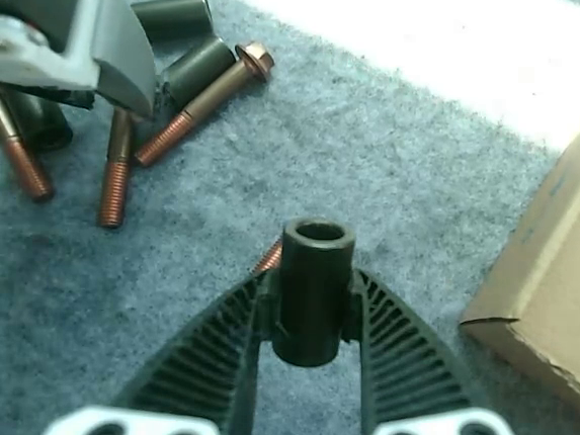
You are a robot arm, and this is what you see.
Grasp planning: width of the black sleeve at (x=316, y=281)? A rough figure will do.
A grasp on the black sleeve at (x=316, y=281) requires a jaw opening of about 2 cm.
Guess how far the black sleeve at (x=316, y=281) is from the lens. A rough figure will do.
The black sleeve at (x=316, y=281) sits 11 cm from the camera.
